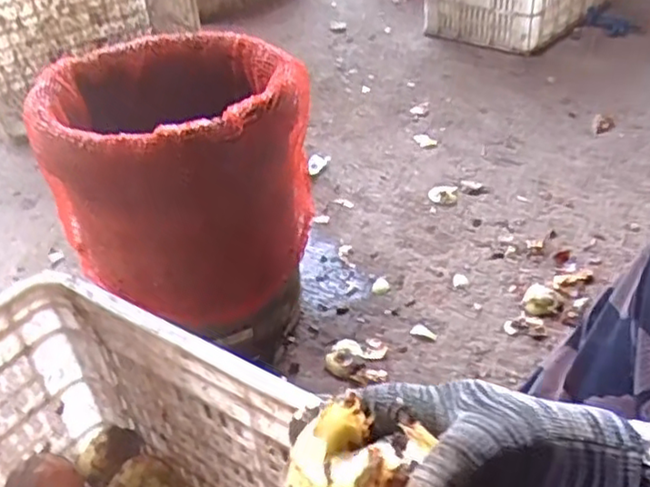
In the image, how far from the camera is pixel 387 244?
3.606 ft

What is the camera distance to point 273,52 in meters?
0.827

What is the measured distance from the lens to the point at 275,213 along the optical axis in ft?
2.776

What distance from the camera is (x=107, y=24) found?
5.532 feet

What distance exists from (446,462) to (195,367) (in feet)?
1.139

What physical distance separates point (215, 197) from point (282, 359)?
0.279 m

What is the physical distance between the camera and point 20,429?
0.679 m

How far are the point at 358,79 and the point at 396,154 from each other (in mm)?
300

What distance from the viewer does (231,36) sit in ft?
2.837

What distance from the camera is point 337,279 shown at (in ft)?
3.412

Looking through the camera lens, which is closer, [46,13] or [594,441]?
[594,441]

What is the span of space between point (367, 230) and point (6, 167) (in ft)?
2.565

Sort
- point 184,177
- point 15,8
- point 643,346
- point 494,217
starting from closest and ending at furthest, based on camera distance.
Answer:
point 643,346
point 184,177
point 494,217
point 15,8

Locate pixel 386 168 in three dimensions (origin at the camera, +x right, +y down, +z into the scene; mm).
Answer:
(116, -141, 1270)

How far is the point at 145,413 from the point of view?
70.1 centimetres

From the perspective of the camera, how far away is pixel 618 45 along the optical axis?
1.599 meters

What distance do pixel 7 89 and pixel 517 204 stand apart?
4.115ft

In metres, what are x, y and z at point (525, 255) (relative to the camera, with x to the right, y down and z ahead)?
(0.314, 0.019, 1.052)

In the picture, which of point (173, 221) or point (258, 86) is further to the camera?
point (258, 86)

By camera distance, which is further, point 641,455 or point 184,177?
point 184,177

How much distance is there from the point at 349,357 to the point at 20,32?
1.216m

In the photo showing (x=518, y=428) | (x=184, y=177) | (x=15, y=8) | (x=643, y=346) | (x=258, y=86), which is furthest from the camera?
(x=15, y=8)

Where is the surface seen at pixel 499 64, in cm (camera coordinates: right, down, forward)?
(40.6, -41.5, 156.7)
